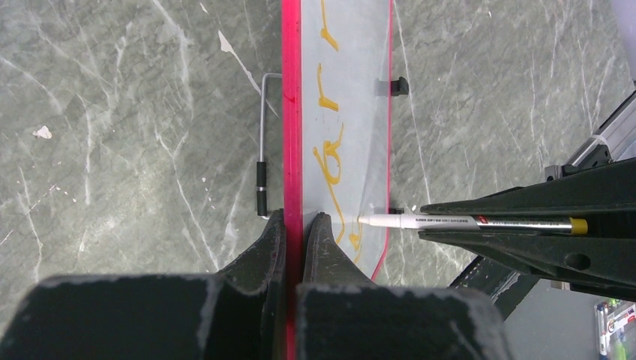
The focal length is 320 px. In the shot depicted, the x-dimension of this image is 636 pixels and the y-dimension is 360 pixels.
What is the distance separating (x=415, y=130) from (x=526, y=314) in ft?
1.222

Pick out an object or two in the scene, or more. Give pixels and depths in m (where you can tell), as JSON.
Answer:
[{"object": "wire stand", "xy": [262, 149]}, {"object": "marker", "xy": [465, 222], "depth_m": 0.192}]

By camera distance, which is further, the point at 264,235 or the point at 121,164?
the point at 121,164

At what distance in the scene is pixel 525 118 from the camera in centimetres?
49.0

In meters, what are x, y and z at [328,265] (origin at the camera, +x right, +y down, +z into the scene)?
(0.003, 0.023, 0.087)

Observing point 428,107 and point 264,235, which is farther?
point 428,107

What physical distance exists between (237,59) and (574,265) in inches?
12.42

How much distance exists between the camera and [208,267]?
0.334 meters

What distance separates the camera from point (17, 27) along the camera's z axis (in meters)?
0.262

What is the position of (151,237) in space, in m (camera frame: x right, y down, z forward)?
(-0.160, 0.054, 0.312)

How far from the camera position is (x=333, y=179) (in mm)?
166

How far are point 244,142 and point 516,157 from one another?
0.410 m

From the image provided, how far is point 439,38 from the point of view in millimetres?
419

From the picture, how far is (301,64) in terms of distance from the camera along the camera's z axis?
0.122 metres

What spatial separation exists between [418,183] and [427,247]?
0.091m

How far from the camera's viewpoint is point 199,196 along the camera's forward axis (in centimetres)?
32.5

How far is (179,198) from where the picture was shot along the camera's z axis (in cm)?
31.9
